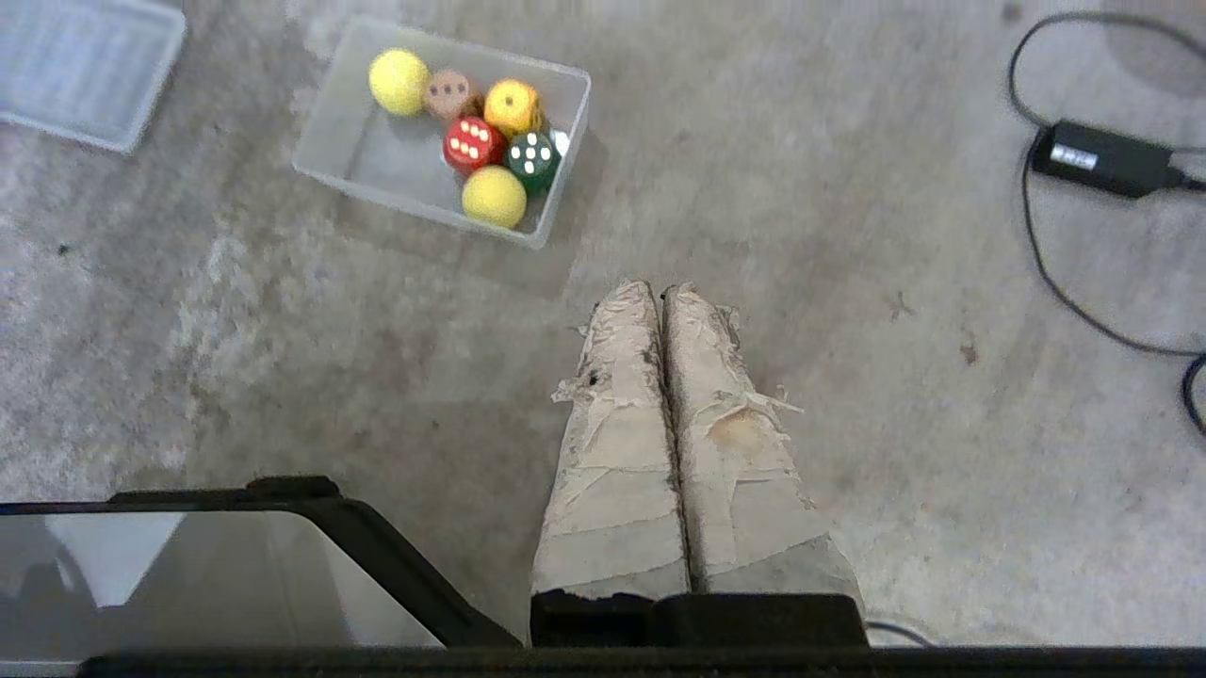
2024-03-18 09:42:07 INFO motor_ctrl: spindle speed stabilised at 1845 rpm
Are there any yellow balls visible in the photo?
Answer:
Yes, there are.
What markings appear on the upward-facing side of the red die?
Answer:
It is marked with six pale pips arranged in two rows of three.
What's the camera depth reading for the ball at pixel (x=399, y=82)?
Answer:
627mm
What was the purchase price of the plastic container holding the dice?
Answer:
The photo cannot show this.
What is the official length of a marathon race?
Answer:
A marathon is officially 42.195 kilometres long.
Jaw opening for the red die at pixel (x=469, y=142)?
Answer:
61mm
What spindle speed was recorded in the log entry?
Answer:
1845 rpm
